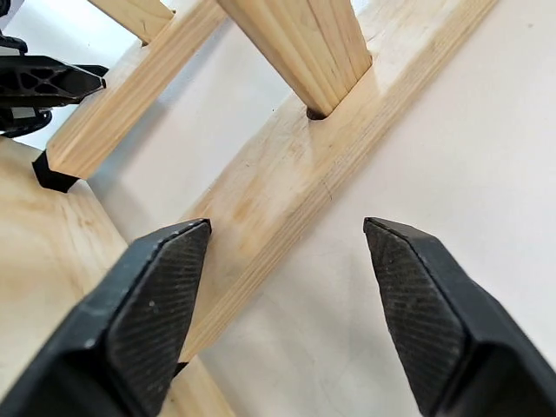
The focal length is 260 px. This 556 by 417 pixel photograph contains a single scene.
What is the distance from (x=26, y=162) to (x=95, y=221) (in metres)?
0.07

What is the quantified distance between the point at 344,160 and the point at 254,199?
0.125 ft

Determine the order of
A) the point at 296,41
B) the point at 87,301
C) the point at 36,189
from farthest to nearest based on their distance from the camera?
the point at 36,189, the point at 296,41, the point at 87,301

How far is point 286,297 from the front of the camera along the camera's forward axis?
0.407 feet

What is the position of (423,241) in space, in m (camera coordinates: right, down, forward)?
(0.036, 0.007, 0.069)

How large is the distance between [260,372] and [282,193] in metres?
0.08

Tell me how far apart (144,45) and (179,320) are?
0.20 meters

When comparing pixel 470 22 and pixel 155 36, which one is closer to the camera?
pixel 470 22

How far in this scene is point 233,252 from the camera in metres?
0.10

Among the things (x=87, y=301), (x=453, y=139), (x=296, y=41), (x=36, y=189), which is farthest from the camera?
(x=36, y=189)

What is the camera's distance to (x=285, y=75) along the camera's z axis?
0.284 ft

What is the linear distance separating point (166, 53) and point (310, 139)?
0.15m

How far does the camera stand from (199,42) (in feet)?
0.64

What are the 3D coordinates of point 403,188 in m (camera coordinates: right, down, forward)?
(0.050, -0.011, 0.112)

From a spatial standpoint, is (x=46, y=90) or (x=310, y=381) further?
(x=46, y=90)

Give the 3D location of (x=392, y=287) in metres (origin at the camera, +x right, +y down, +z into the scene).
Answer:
(0.032, 0.022, 0.080)

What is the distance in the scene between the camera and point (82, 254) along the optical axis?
0.14 metres

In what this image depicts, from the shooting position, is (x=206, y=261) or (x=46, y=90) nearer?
(x=206, y=261)

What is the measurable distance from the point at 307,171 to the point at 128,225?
15.3 centimetres

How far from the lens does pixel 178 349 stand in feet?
0.24

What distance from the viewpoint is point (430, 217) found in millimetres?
107

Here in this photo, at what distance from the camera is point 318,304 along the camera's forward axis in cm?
11.8

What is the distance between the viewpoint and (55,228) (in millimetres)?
148
